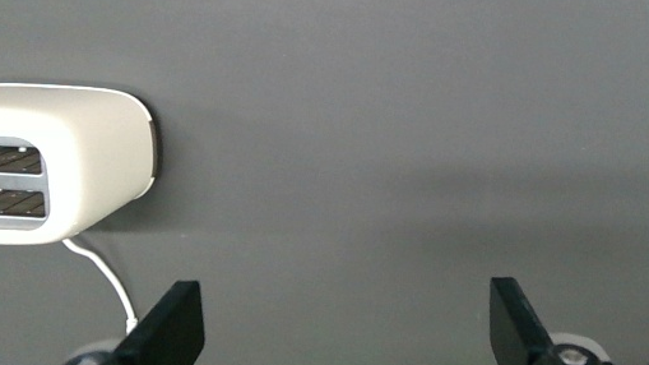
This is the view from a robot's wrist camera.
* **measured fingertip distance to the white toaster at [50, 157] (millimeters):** 391
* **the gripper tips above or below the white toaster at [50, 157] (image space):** below
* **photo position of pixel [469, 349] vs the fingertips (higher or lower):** lower
